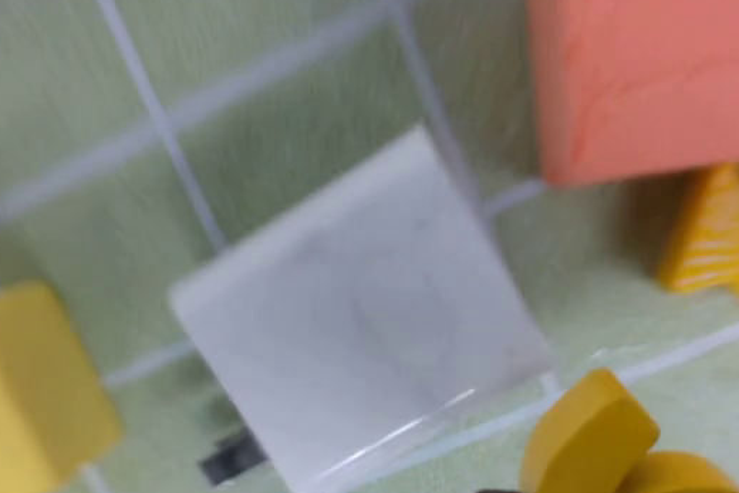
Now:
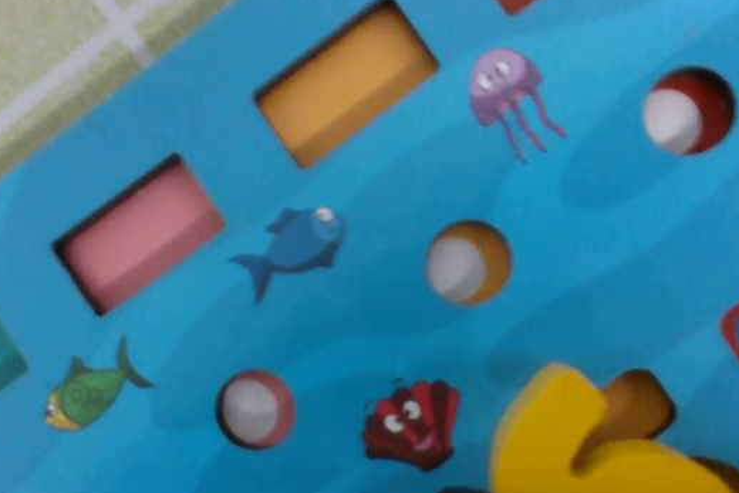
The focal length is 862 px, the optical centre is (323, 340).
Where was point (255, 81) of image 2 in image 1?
out of view
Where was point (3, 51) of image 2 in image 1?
out of view
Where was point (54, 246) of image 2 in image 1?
out of view
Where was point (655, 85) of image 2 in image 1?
out of view
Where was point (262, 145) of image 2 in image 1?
out of view
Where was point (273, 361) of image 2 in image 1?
out of view
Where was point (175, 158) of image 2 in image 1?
out of view
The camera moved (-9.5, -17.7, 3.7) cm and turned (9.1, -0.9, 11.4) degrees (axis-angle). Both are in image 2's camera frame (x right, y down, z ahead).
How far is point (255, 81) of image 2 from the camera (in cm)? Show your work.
In image 1: out of view, so can't triangulate
Depth by eye ≈ 13.2 cm
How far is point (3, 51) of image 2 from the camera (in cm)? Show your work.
In image 1: out of view, so can't triangulate
Depth by eye ≈ 15.5 cm
